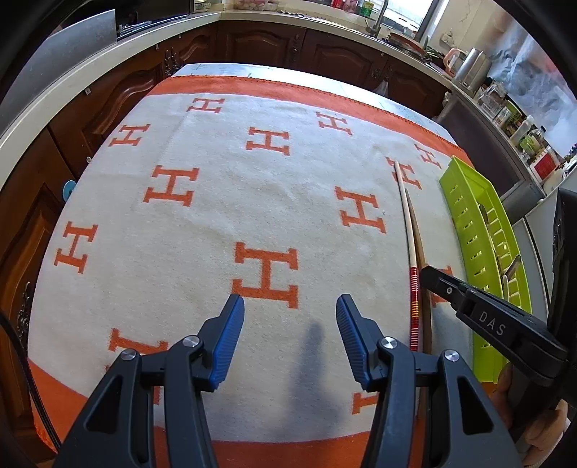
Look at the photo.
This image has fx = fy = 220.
Q1. what is distance of the tray at x=464, y=201 to the camera
A1. Approx. 21.1 centimetres.

Q2. In this picture, how far from the camera is point x=300, y=377?
A2. Approx. 12.5 centimetres.

Q3. How much distance separates the camera from point x=457, y=123?
A3. Approx. 66.6 centimetres.

Q4. Find the distance between point x=300, y=377 and the tray at x=464, y=201.
A4. Approx. 27.1 centimetres.

Q5. Determine the distance from point x=294, y=289 to point x=264, y=229.
A5. Approx. 5.1 centimetres.

Q6. Find the depth of point x=276, y=99.
A6. Approx. 27.2 centimetres.

Q7. Can you tell how far point x=264, y=229 is from the camera?
A7. Approx. 16.9 centimetres.

